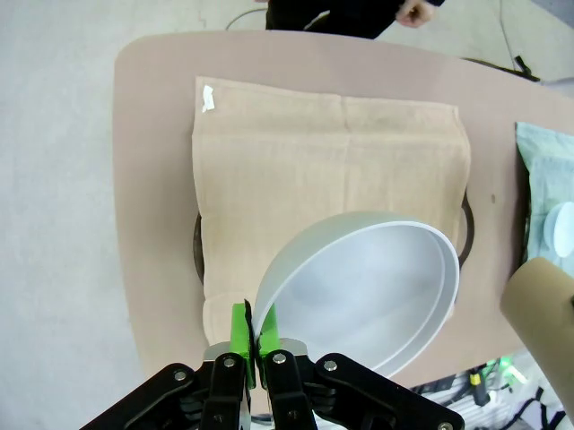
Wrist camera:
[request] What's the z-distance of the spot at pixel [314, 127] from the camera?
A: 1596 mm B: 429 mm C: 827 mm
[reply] B
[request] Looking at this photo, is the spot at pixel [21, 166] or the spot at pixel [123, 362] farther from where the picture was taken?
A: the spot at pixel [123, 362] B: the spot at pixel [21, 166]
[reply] A
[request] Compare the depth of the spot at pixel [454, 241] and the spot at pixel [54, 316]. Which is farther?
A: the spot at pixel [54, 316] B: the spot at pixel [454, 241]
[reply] A
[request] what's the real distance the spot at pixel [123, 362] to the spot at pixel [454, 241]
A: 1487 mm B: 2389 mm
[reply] A
